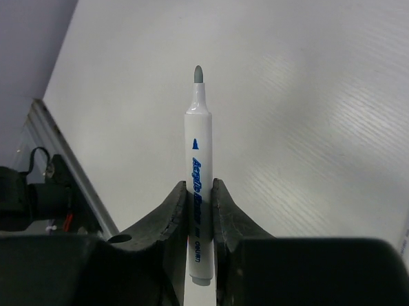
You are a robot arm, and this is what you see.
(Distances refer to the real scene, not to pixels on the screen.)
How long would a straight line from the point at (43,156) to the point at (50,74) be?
19.4 cm
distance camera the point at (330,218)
21.7 cm
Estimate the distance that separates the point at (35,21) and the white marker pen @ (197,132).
59.1 cm
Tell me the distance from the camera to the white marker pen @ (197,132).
12.0 cm
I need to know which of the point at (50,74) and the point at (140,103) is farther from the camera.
the point at (50,74)
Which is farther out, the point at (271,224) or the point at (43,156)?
the point at (43,156)
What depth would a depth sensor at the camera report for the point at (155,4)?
37.7 cm
